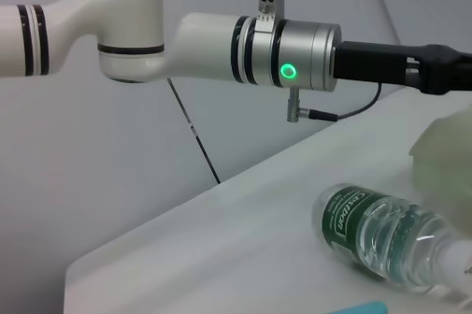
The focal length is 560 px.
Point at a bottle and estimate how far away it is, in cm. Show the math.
Pixel: (380, 231)
Opposite edges: (388, 282), (421, 209)
Size in the image = √((421 − 388)² + (282 − 209)²) = 80 px
Physical size ≈ 5.9 cm
Depth = focal length × physical size / size in the image = 560 × 5.9 / 80 = 41.3 cm
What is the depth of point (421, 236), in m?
0.389
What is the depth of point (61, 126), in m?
0.772
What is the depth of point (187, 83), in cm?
83.9
